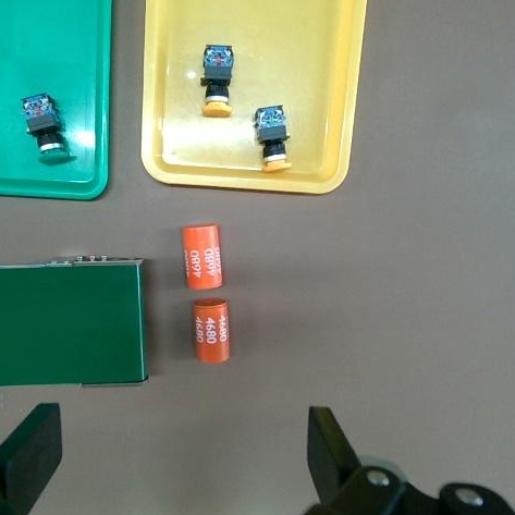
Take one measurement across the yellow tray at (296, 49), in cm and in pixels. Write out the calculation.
Physical span ≈ 26.6 cm
Edges: (144, 89), (355, 97)
Apparent span = √((355 - 144)² + (97 - 89)²) = 211 px
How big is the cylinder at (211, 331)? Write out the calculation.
Physical span ≈ 8.5 cm
Edges: (211, 298), (211, 363)
Apparent span = 363 - 298 = 65 px
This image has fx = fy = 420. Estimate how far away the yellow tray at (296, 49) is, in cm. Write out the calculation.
Depth = focal length × physical span / apparent span = 420 × 26.6 / 211 = 52.9 cm
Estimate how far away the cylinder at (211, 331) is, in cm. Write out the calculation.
Depth = focal length × physical span / apparent span = 420 × 8.5 / 65 = 54.9 cm
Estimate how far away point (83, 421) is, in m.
0.61
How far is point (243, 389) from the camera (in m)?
0.61
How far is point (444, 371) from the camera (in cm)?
62.3
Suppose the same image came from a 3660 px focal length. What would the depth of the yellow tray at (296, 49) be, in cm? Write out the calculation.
Depth = focal length × physical span / apparent span = 3660 × 26.6 / 211 = 461.4 cm
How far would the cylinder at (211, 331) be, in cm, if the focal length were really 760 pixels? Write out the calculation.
Depth = focal length × physical span / apparent span = 760 × 8.5 / 65 = 99.4 cm
